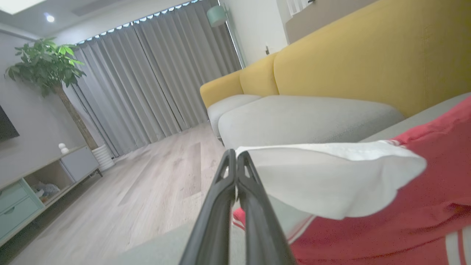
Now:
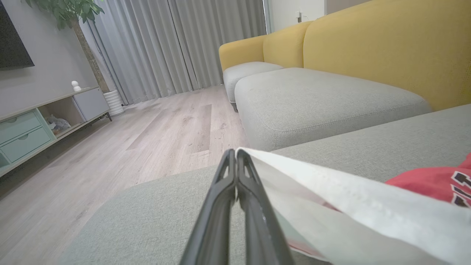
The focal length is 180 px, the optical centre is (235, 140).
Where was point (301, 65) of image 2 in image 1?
[277, 93]
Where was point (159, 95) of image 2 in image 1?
[149, 142]
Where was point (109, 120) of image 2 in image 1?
[100, 175]
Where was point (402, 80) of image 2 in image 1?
[368, 93]
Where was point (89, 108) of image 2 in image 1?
[78, 168]
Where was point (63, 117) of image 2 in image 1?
[51, 182]
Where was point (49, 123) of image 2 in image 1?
[37, 190]
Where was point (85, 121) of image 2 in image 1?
[74, 182]
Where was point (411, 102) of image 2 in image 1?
[381, 113]
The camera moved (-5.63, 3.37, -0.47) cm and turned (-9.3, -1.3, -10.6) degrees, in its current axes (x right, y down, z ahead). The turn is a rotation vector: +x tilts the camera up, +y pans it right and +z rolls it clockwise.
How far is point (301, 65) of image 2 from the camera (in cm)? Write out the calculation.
In image 1: (277, 93)
Lens distortion: small
With the camera's turn undone = (277, 93) rotated by (9.3, 1.3, 10.6) degrees = (295, 70)
Parallax in x = 295 - 301 = -6 px, too small to triangulate
Depth: about 149.1 cm
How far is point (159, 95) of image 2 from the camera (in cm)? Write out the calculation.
In image 1: (149, 142)
Lens distortion: small
With the camera's turn undone = (149, 142) rotated by (9.3, 1.3, 10.6) degrees = (156, 97)
Parallax in x = 156 - 159 = -3 px, too small to triangulate
Depth: about 342.2 cm
